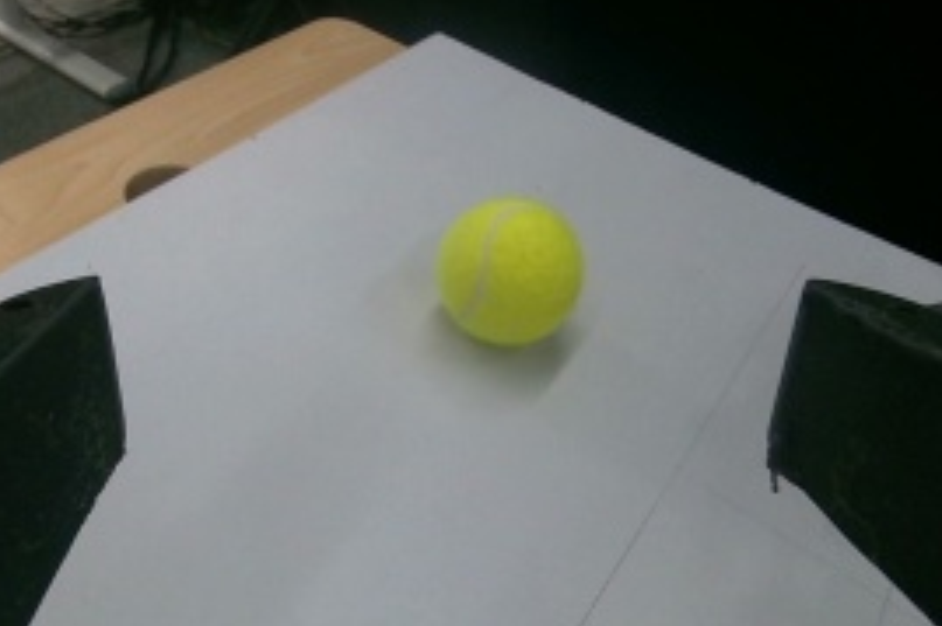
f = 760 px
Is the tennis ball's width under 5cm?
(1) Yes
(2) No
(2)
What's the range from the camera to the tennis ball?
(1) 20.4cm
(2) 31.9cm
(2)
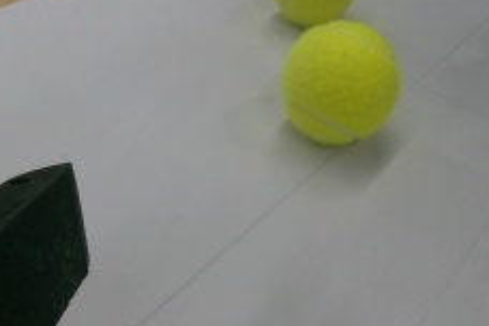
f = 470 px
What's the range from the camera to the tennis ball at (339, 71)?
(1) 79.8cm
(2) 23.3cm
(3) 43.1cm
(2)
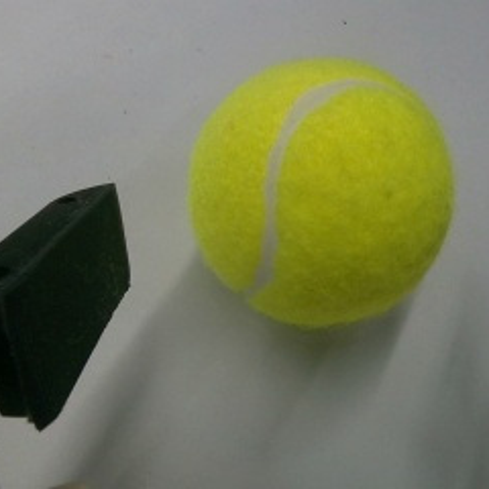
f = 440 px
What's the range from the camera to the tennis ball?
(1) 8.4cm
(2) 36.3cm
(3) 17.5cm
(1)
